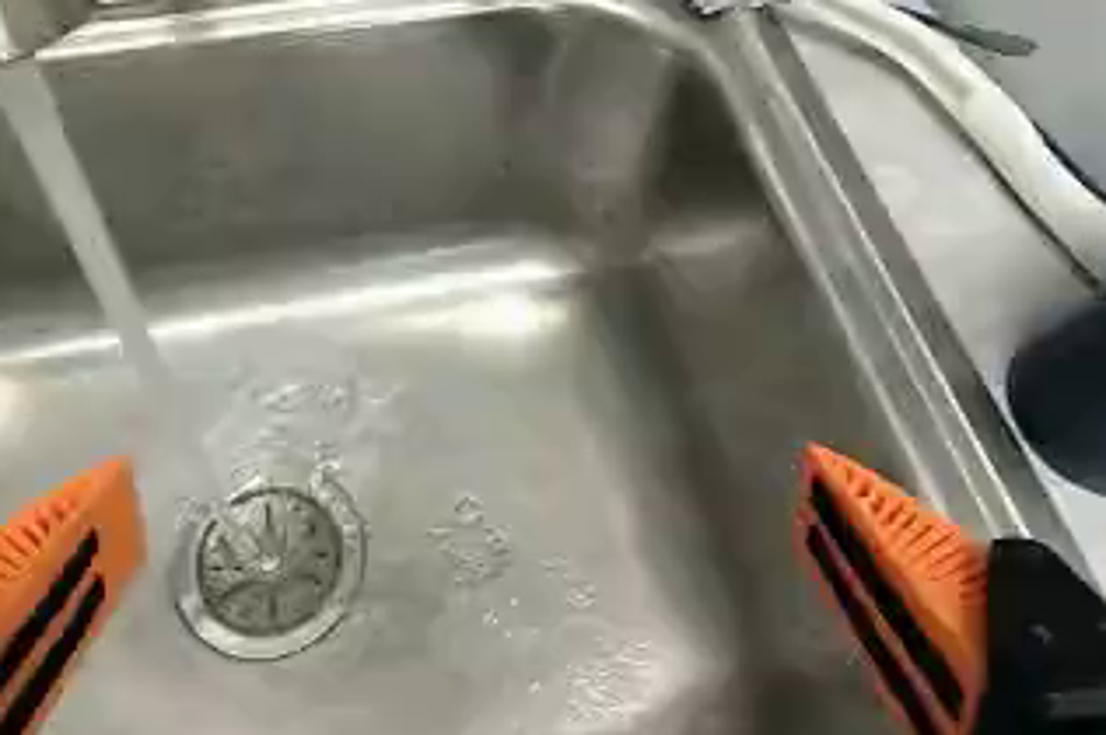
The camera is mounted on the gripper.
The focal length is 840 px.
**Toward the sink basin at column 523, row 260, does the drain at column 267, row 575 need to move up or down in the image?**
up

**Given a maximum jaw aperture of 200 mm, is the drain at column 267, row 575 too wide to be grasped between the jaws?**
no

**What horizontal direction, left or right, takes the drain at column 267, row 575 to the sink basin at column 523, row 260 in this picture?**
right

